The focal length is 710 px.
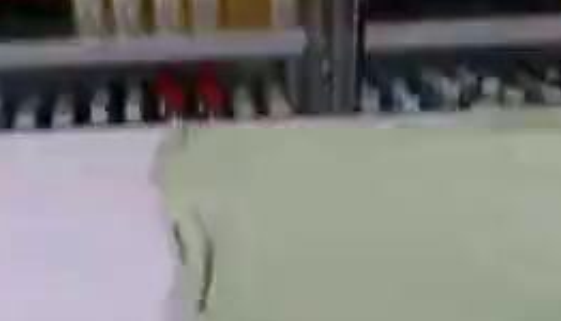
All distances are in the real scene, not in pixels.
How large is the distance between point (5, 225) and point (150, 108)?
988mm

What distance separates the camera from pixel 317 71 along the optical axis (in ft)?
4.433

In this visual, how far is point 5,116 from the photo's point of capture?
138.4cm

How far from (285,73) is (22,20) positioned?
0.573m

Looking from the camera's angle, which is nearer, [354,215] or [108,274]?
[108,274]

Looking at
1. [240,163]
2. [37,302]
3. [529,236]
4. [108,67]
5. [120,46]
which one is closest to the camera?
[37,302]

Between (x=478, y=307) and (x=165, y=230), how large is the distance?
207mm

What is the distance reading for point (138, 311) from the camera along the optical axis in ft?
1.260

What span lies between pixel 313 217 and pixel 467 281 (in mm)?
119

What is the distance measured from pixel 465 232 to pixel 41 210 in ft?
0.975

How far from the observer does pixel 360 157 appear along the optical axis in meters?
0.601

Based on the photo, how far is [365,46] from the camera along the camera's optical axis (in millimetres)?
1332

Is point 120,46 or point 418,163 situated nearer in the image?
point 418,163

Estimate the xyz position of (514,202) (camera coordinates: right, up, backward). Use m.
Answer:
(0.168, -0.031, -0.525)

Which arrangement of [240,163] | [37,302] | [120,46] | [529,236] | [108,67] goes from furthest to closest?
[108,67], [120,46], [240,163], [529,236], [37,302]

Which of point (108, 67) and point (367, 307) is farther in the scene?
point (108, 67)

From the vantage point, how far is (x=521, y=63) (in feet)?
5.589

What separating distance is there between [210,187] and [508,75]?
1.259 metres

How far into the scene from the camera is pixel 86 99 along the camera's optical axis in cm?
148.5

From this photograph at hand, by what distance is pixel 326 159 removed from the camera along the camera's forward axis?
59.5 cm

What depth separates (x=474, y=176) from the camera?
22.45 inches

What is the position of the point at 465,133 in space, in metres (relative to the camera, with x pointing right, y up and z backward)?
(0.165, 0.023, -0.657)

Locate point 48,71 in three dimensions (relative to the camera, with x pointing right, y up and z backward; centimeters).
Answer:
(-51.8, 19.7, -155.4)
